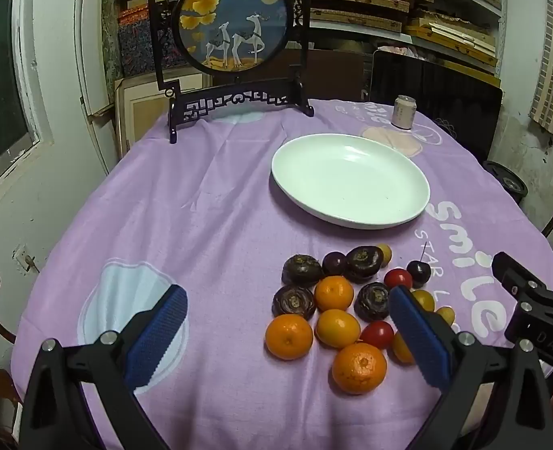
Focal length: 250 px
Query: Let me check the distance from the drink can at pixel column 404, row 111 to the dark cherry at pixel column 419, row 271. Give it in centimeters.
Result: 52.5 centimeters
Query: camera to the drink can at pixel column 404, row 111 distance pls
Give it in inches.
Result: 22.3 inches
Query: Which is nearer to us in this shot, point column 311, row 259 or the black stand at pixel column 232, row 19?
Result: point column 311, row 259
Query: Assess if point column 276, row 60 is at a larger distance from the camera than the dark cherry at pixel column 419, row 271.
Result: yes
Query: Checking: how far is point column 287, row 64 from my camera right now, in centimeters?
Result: 110.9 centimeters
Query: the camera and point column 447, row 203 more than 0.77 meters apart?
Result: no
